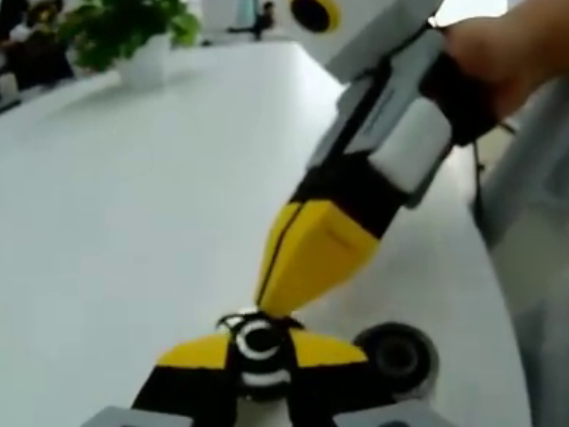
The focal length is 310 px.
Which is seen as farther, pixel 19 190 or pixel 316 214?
pixel 19 190

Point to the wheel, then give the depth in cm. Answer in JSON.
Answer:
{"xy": [260, 347], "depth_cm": 12.4}

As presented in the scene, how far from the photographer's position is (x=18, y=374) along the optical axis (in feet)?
0.345

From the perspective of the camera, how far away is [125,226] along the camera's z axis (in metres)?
0.218

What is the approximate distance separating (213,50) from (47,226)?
133.3 centimetres

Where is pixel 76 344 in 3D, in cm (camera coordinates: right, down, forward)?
(-11.0, 7.5, 13.1)

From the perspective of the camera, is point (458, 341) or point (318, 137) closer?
point (458, 341)

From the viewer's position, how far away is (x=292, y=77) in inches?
25.91

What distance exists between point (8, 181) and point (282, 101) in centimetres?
43.4

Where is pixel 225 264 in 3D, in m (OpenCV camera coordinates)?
(-0.036, 0.032, 0.189)

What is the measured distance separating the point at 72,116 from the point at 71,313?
1.777 feet

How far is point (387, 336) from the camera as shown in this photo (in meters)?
0.126

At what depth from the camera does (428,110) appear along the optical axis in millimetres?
94

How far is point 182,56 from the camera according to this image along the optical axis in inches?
46.49

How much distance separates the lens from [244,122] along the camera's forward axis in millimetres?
402

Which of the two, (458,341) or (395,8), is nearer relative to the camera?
(395,8)

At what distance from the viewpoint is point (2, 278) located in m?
0.159

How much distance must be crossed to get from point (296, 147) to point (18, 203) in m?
0.317
